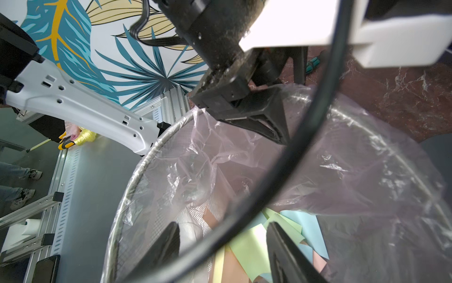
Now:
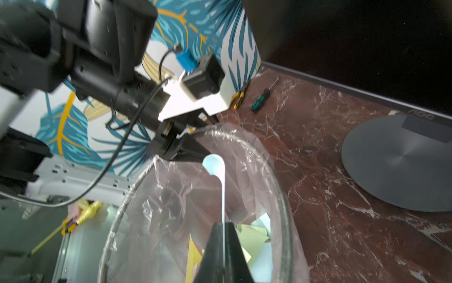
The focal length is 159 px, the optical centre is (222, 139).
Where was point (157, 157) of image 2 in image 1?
[200, 109]
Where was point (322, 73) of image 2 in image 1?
out of view
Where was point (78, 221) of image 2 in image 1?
[75, 141]
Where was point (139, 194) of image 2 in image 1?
[165, 154]
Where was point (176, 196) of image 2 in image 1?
[208, 165]
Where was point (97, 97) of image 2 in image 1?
moved
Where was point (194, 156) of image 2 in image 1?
[265, 126]
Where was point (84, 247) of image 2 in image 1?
[81, 168]
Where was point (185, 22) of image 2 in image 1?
out of view
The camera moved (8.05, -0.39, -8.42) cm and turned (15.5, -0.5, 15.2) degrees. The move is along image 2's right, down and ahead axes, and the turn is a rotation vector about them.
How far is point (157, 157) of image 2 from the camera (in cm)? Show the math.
Match in image 1: (200, 109)
Lens distortion: small
Without the rotation = (200, 109) rotated by (-15.5, 0.5, -15.2) degrees = (200, 158)
Shift in x = 200 - 157 = 43 px
Pixels from centre = 200 - 222 = -22 px
Depth = (focal length * move right - pixels from centre * move ahead) / shift = (159 * 8.05 - (-22) * (-8.42)) / 43 = (1279.95 - 185.24) / 43 = 1094.71 / 43 = 25.5 cm
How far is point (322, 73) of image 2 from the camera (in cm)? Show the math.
Match in image 1: out of view, so can't triangulate
Estimated depth ~ 28.8 cm
